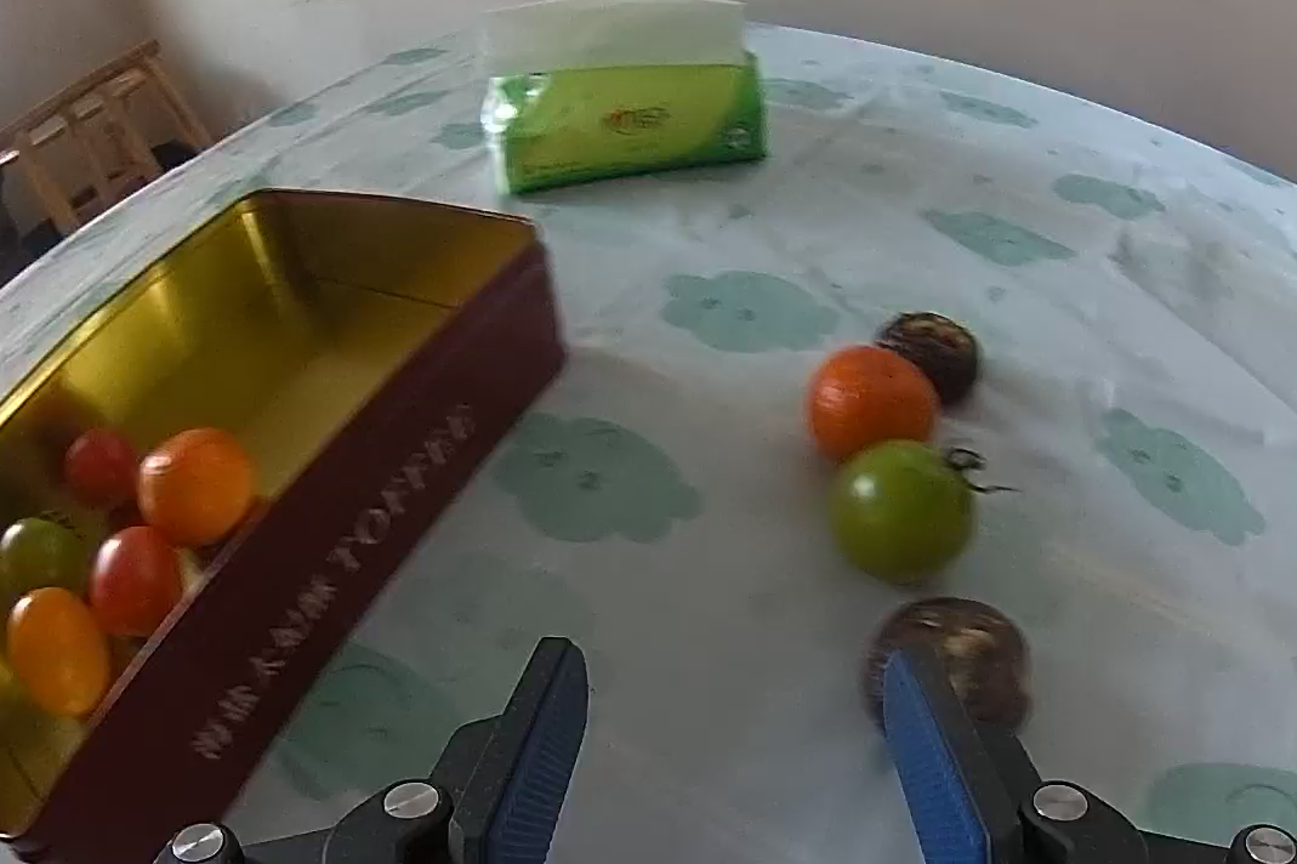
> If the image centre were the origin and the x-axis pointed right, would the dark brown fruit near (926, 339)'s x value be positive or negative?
Positive
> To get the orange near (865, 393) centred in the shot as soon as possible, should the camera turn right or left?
Right
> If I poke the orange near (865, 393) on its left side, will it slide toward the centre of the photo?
No
